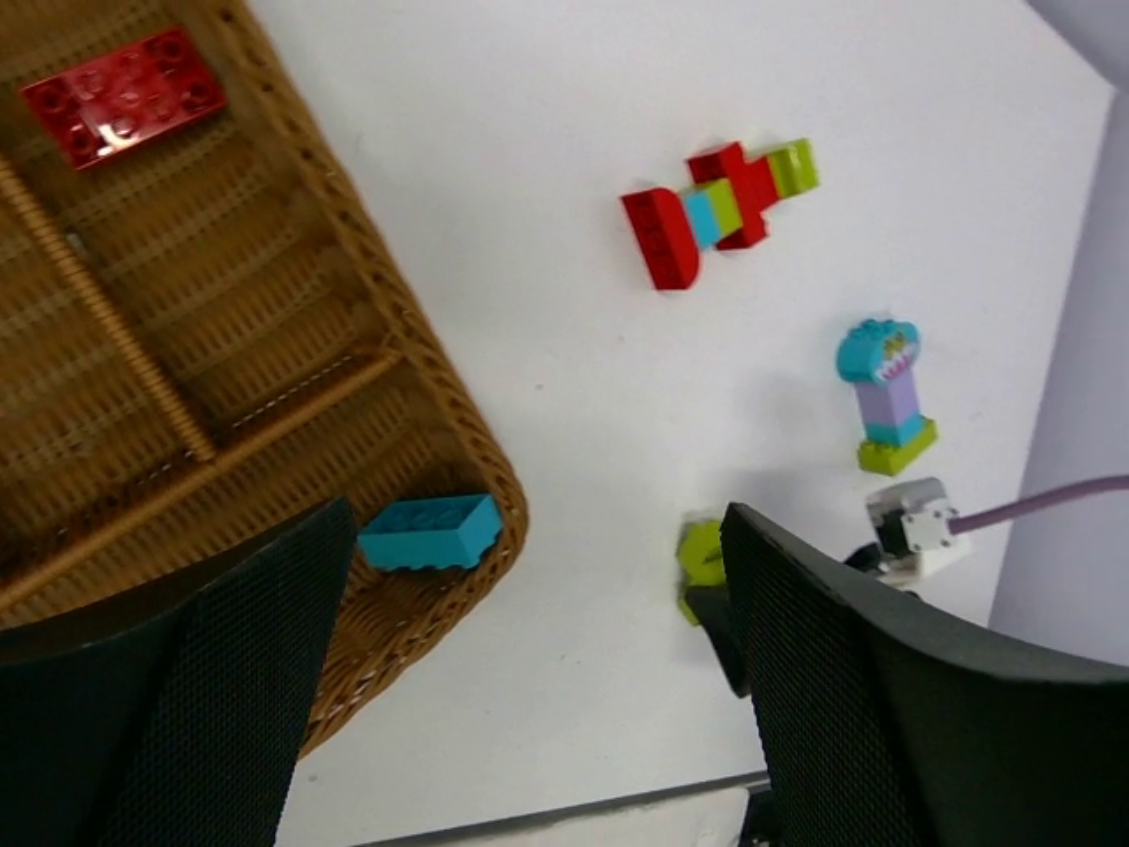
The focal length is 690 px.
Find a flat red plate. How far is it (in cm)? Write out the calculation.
Pixel: (124, 97)
Endpoints: (48, 131), (206, 65)
Size in pixels = sqrt((206 - 48)^2 + (131 - 65)^2) = 171 px
Real size ≈ 6.4 cm
Distance = focal length * real size / size in pixels = 690 * 6.4 / 171 = 25.8 cm
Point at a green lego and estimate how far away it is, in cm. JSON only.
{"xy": [704, 553], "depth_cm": 47.7}
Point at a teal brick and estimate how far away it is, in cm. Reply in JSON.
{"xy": [427, 532], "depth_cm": 32.1}
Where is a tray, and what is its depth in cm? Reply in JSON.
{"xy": [450, 397], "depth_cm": 31.9}
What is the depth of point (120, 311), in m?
0.292
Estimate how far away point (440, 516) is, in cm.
33.7
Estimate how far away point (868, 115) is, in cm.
51.6
